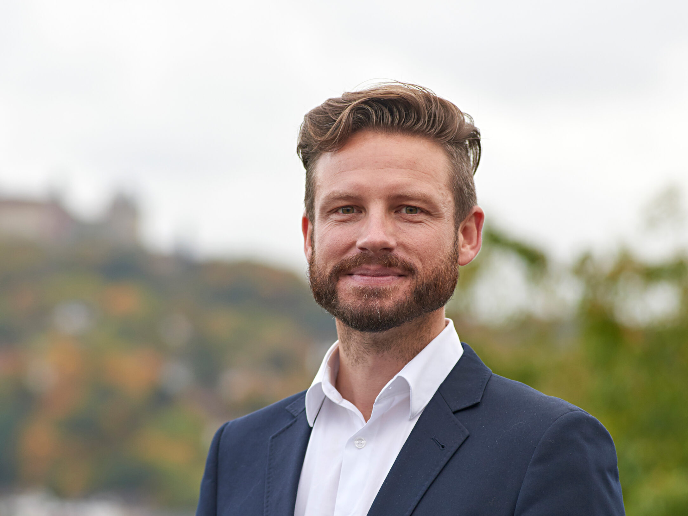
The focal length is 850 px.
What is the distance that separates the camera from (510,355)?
37.1ft

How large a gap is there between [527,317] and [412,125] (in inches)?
378

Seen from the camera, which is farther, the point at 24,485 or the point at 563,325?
the point at 24,485

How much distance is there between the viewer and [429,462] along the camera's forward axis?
2126 millimetres

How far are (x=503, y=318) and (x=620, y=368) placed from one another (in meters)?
2.08

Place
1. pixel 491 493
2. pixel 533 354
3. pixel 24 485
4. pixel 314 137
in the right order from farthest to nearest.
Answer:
pixel 24 485 > pixel 533 354 > pixel 314 137 > pixel 491 493

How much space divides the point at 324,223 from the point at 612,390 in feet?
26.6

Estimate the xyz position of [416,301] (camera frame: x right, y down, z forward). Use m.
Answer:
(0.19, 0.11, 2.24)

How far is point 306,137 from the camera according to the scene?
8.13 feet

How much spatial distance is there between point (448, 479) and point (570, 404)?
13.8 inches

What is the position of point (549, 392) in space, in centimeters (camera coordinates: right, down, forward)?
(246, 161, 1018)

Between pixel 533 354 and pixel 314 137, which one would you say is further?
pixel 533 354

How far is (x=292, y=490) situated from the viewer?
2319mm

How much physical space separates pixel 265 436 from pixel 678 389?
8287 millimetres

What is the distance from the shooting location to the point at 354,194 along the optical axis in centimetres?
229

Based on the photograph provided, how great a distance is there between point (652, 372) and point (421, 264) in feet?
27.7

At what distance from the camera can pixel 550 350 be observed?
1138 centimetres

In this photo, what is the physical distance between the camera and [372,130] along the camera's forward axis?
2360 mm

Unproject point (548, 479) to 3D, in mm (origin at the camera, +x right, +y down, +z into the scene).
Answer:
(471, 509, 1958)

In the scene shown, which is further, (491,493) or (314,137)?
(314,137)

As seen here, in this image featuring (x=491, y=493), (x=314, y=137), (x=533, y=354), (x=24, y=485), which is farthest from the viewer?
(x=24, y=485)

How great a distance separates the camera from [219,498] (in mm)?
2537

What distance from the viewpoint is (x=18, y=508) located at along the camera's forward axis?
73569mm
